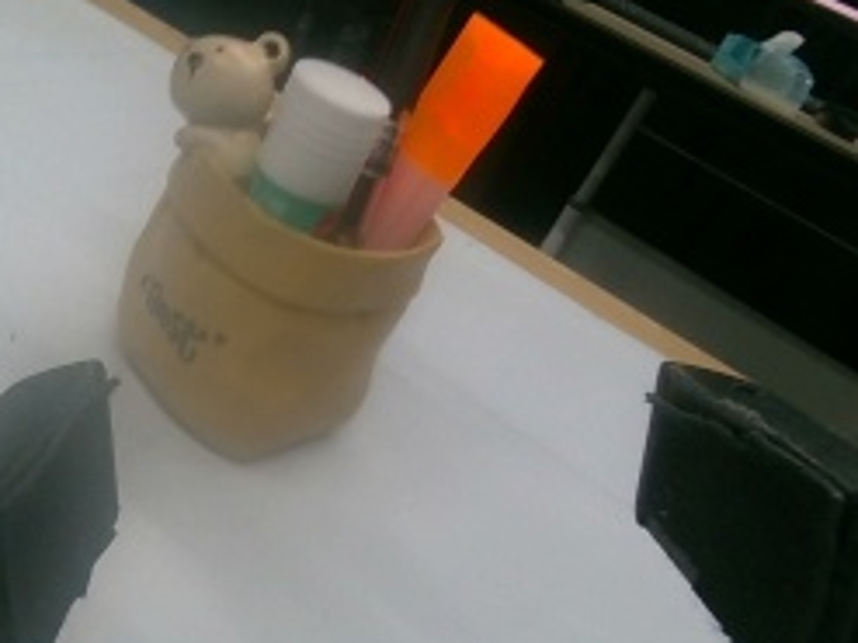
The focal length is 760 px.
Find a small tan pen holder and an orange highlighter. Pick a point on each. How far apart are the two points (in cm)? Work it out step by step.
Small tan pen holder: pixel (262, 307), depth ≈ 19.2 cm
Orange highlighter: pixel (481, 81), depth ≈ 19.2 cm
Offset across the image ≈ 8.0 cm
Depth offset = 19.2 - 19.2 = 0.0 cm
Straight-line distance = √(offset across the image² + depth offset²) = √(8.0² + 0.0²) = 8.0 cm
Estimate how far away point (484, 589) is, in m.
0.222
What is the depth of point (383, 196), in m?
0.208
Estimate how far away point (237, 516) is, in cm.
20.9
